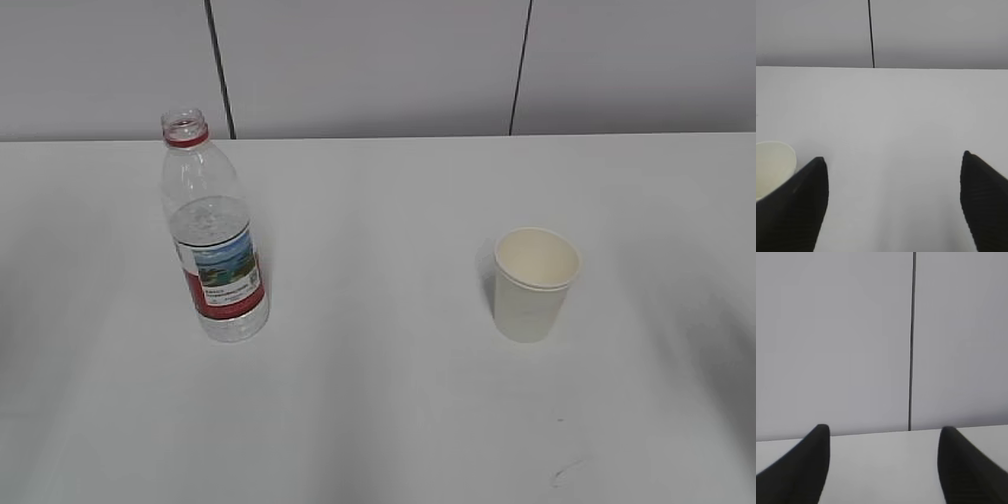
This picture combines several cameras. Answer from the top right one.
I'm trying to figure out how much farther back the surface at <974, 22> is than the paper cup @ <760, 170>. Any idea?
Something like 8.0 inches.
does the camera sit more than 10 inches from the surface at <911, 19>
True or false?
true
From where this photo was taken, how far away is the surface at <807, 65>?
Looks like 24.0 inches.
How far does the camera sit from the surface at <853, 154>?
It's 15.5 inches away.
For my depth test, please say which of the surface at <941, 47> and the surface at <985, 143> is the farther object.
That's the surface at <941, 47>.
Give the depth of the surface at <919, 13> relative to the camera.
It's about 20.4 inches away.
